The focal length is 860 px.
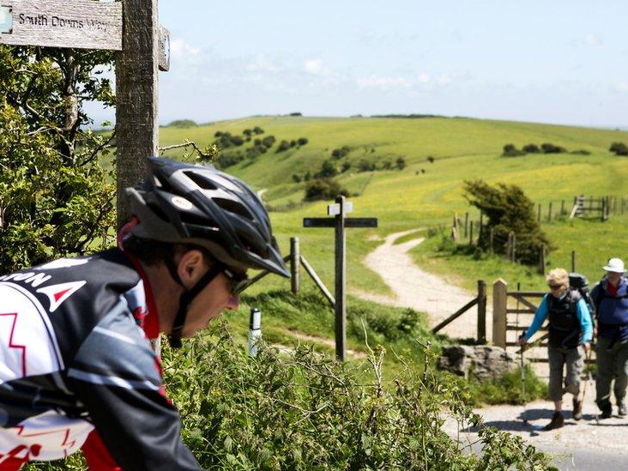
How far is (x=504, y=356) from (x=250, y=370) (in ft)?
30.3

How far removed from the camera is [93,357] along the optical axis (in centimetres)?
178

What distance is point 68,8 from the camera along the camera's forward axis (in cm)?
449

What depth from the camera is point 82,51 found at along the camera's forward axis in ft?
25.9

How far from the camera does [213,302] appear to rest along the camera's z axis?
2085 millimetres

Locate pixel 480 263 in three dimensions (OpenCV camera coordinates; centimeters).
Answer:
(649, 110, 3343)

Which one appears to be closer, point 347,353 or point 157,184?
point 157,184

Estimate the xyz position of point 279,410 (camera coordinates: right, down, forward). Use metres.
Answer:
(-0.20, 1.01, 4.98)

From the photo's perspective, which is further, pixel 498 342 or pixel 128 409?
pixel 498 342

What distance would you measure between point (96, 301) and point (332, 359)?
12.0 feet

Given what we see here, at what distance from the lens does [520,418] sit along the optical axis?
40.1 feet

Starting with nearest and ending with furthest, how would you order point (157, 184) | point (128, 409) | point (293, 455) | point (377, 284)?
point (128, 409)
point (157, 184)
point (293, 455)
point (377, 284)

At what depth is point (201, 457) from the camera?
4.85m

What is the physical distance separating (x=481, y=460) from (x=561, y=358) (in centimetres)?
674

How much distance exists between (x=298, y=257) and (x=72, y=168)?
12772mm

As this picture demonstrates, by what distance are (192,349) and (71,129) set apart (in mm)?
2717

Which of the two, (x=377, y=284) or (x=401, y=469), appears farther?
(x=377, y=284)

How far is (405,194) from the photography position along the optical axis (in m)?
76.7

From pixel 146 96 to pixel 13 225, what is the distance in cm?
278

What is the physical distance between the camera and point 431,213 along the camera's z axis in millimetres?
56544

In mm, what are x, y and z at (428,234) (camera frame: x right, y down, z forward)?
(5721, -42, 42971)

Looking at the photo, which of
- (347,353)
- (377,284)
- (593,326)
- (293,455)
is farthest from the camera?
(377,284)

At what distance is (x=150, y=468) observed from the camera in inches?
70.3
